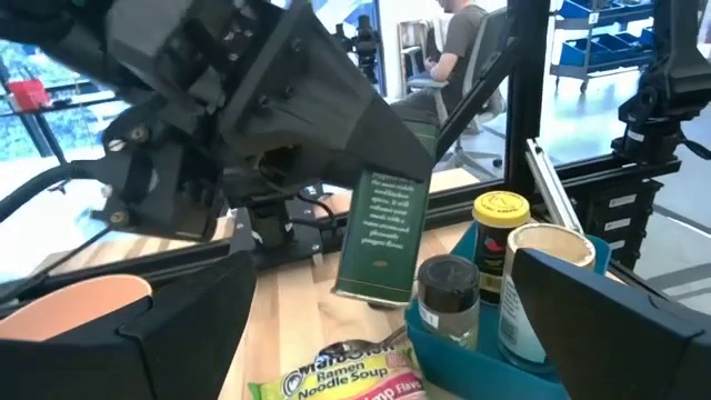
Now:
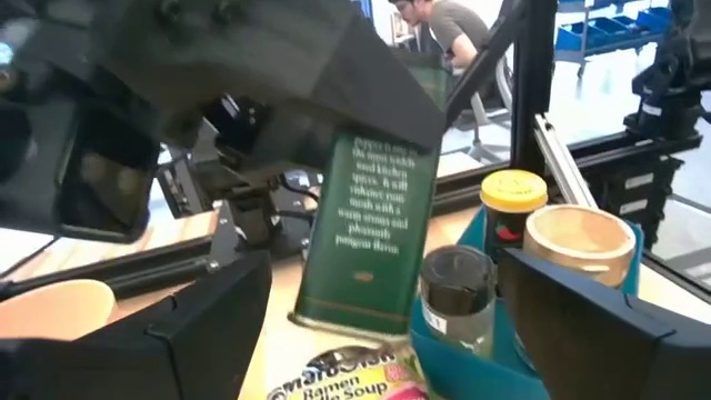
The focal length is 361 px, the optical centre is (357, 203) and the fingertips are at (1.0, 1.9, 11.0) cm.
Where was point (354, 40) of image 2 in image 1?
[373, 111]
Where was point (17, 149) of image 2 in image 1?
[145, 180]
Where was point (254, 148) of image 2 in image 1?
[292, 169]
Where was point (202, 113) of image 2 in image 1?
[264, 152]
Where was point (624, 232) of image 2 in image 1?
[588, 249]
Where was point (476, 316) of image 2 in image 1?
[463, 314]
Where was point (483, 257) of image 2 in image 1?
[471, 265]
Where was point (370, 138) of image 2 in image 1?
[383, 172]
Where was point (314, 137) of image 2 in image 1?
[336, 162]
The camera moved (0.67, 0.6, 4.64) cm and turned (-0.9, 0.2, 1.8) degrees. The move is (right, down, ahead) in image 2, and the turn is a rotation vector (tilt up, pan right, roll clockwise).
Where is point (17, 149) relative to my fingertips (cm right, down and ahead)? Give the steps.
Same point in image 1: (145, 180)
Lens distortion: small
Without the rotation = (145, 180) rotated by (0.9, -0.2, -1.8) degrees = (142, 181)
Parallax in x = 142 − 17 = 125 px
Pixels from centre = 142 − 357 = -215 px
Depth = (focal length × move right − pixels from centre × move ahead) ÷ parallax = (361 × 0.67 − (-215) × 4.64) ÷ 125 = (241.87 − (-997.6)) ÷ 125 = 1239.47 ÷ 125 = 9.9 cm
Right of the camera ≈ -9.5 cm
Down from the camera ≈ -1.5 cm
Offset = (right, down, depth) − fingertips = (-9.5, -1.5, 9.9) − (1.0, 1.9, 11.0) = (-10.5, -3.4, -1.1) cm
Between the fingers? no
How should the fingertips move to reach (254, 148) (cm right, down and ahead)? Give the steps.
Same point in image 1: (292, 169)
Lens distortion: small
Without the rotation = (292, 169) rotated by (0.9, -0.2, -1.8) degrees = (289, 165)
Parallax in x = 289 − 254 = 35 px
Pixels from centre = 289 − 357 = -68 px
Depth = (focal length × move right − pixels from centre × move ahead) ÷ parallax = (361 × 0.67 − (-68) × 4.64) ÷ 35 = (241.87 − (-315.52)) ÷ 35 = 557.39 ÷ 35 = 15.9 cm
Right of the camera = (x − centre x) × depth ÷ focal length = (254 − 357) × 15.9 ÷ 361 = -4.5 cm
Down from the camera = (y − centre y) × depth ÷ focal length = (148 − 203) × 15.9 ÷ 361 = -2.4 cm
Offset = (right, down, depth) − fingertips = (-4.5, -2.4, 15.9) − (1.0, 1.9, 11.0) = (-5.5, -4.3, 4.9) cm
Between the fingers? no
